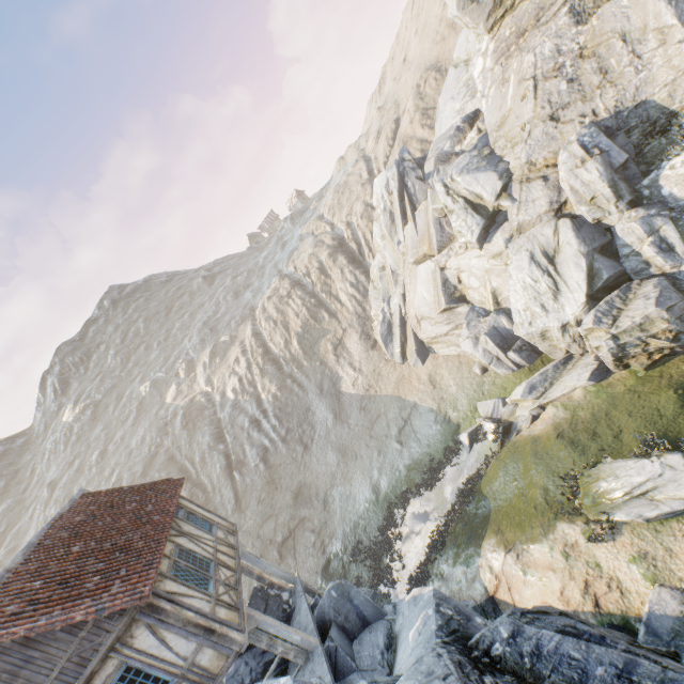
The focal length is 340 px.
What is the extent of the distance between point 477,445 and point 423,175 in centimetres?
1954

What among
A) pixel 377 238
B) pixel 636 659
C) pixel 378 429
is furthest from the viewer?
pixel 377 238

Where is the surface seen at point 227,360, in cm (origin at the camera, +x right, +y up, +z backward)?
(-1737, -283, -5172)

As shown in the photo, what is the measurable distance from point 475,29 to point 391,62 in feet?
167

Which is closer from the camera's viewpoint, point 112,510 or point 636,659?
point 636,659

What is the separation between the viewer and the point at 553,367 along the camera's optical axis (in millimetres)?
17594

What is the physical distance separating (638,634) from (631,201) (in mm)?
15425

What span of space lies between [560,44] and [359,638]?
1059 inches

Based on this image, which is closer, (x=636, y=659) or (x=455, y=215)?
(x=636, y=659)

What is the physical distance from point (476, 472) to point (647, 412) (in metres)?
8.44

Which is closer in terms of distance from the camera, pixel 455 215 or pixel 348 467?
pixel 455 215

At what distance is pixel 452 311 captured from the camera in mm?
24547

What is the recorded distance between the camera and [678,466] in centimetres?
1032

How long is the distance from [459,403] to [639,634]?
1488 centimetres

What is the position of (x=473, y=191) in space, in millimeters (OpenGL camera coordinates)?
(8038, 9145, -20828)

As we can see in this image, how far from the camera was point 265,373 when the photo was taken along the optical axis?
41.6 meters

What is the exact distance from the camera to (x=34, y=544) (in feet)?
34.1

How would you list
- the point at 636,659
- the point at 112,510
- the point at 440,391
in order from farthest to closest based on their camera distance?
the point at 440,391 > the point at 112,510 > the point at 636,659

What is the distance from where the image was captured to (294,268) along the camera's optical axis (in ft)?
168

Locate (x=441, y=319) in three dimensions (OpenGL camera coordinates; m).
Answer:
(7.45, 1.71, -25.50)

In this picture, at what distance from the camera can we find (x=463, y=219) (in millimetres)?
21734

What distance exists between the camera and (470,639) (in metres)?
8.18

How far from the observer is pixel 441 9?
40750mm
